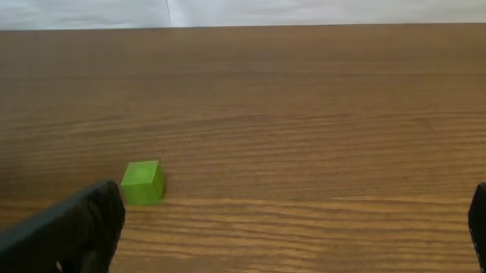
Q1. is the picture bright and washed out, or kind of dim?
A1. it's kind of dim, with the wooden surface looking fairly dark.

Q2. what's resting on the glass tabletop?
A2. the surface is wood grain, not glass; there's a small green block on it

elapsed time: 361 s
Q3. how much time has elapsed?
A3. 361 seconds

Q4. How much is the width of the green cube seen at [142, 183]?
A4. 3.6 centimetres.

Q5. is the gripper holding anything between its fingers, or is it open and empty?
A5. it looks open and empty, with the fingers spread far apart.

